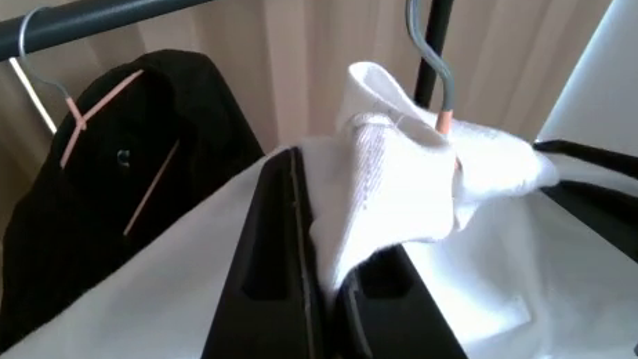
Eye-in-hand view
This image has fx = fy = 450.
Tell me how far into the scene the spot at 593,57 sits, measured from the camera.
~1.195 metres
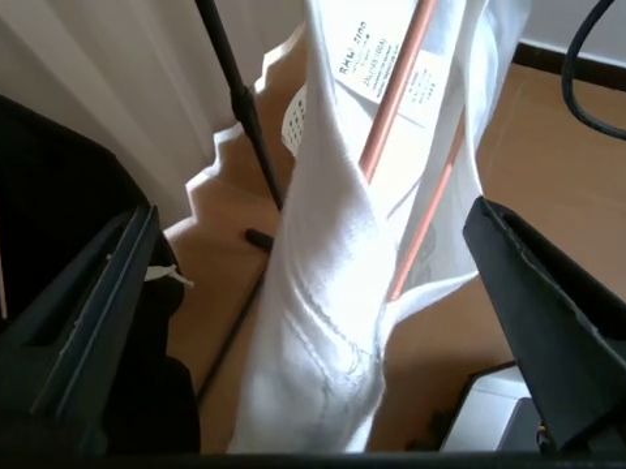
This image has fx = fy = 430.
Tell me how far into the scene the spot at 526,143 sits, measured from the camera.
~1.365 metres
